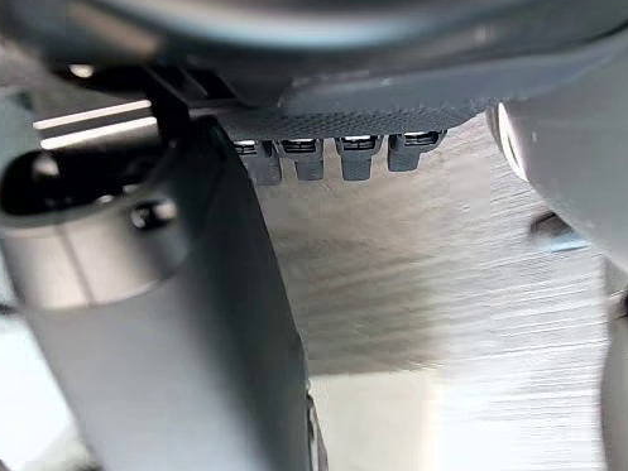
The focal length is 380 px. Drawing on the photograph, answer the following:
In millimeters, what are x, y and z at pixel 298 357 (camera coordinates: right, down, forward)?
(-3, 29, 91)

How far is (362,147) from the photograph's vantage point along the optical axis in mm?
115

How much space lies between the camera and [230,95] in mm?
61

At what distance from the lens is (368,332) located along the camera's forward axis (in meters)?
0.91

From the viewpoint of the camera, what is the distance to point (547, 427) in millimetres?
866

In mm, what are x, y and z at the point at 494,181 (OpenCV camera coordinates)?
(318, -95, 653)

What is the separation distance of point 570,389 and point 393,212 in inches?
21.65

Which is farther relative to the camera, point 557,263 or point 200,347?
point 557,263

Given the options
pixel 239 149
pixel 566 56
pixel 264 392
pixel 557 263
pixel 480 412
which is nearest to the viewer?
pixel 566 56

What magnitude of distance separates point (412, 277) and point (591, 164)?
73.5cm

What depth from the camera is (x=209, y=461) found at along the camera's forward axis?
0.07 metres

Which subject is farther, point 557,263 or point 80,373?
point 557,263

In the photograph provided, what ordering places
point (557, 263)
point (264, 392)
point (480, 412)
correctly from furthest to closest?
point (480, 412)
point (557, 263)
point (264, 392)

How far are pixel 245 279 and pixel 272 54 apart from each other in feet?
0.11

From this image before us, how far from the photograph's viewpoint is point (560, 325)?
2.436ft

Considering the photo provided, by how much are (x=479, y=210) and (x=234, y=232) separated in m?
0.70

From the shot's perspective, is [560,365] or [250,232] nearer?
[250,232]

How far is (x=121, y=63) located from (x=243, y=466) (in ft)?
0.22

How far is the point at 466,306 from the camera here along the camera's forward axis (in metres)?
0.79

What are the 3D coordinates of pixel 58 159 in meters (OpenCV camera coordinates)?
(-0.034, -0.010, 0.054)

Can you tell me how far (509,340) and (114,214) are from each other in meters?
0.90

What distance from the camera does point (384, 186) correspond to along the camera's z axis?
72.3cm

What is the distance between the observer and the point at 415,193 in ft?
2.33
